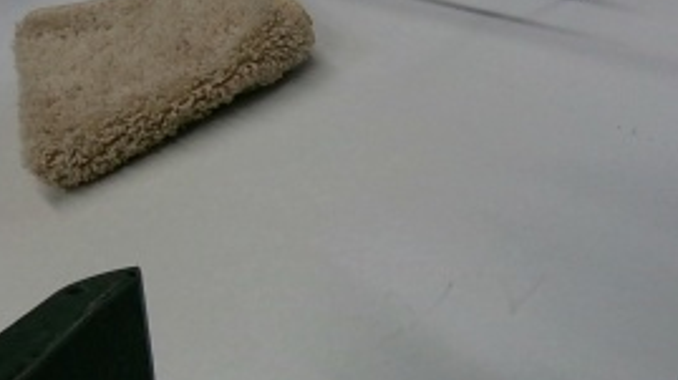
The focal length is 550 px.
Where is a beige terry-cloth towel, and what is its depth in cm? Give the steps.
Position in the image: (139, 56)
Edges: (22, 111), (298, 7)
Size in the image = √((298 − 22)² + (111 − 7)²) = 295 px
Real size ≈ 12.8 cm
Depth = focal length × real size / size in the image = 550 × 12.8 / 295 = 23.9 cm
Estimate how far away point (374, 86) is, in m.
0.220
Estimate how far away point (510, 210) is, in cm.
16.7
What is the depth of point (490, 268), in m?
0.156
